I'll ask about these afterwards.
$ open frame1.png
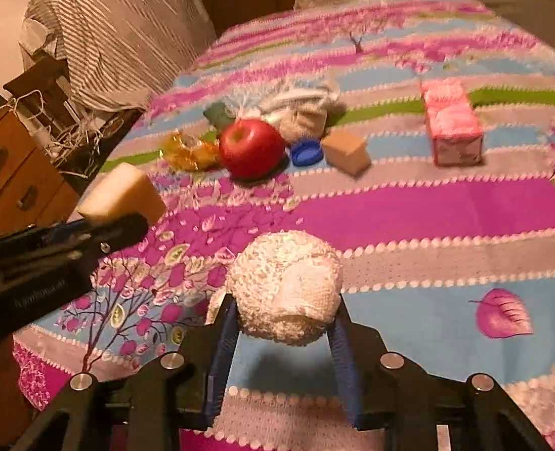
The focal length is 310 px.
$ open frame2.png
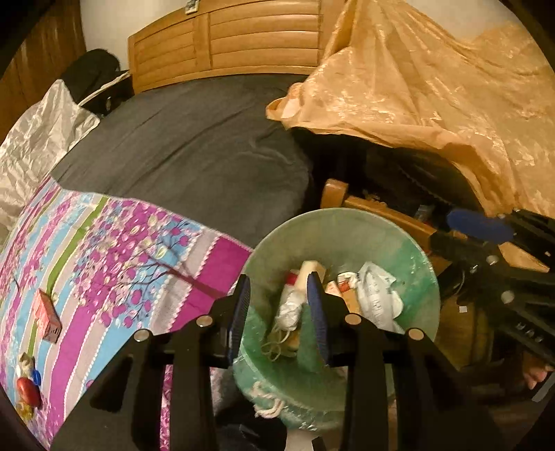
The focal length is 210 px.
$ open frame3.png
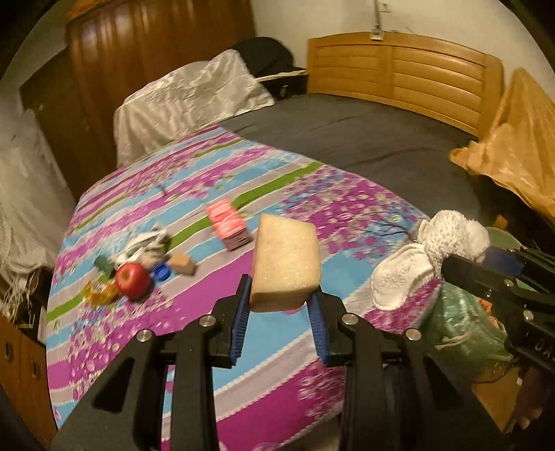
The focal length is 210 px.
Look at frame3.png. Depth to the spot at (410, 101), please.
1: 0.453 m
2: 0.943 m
2
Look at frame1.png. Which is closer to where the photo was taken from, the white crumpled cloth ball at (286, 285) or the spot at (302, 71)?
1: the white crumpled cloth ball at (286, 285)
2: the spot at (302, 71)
1
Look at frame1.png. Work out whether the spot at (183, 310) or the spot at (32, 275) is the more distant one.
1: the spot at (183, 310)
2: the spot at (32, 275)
1
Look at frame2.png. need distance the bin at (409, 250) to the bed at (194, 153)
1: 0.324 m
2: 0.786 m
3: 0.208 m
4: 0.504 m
4
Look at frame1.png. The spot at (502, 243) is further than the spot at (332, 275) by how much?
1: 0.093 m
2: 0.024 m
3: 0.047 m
1
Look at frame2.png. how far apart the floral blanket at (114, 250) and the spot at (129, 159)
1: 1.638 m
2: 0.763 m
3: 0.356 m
3
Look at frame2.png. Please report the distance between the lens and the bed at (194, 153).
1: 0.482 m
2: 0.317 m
1
